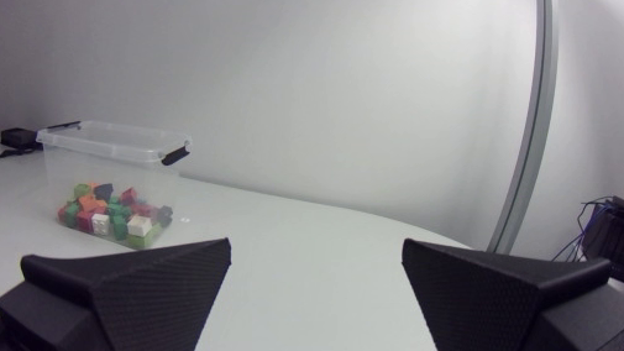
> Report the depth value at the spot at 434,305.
Around 8.3 centimeters
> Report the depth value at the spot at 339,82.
Around 74.1 centimeters
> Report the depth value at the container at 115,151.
Around 33.0 centimeters
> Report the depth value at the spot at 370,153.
Around 79.2 centimeters
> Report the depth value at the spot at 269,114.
Around 76.6 centimeters
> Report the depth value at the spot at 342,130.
Around 77.6 centimeters
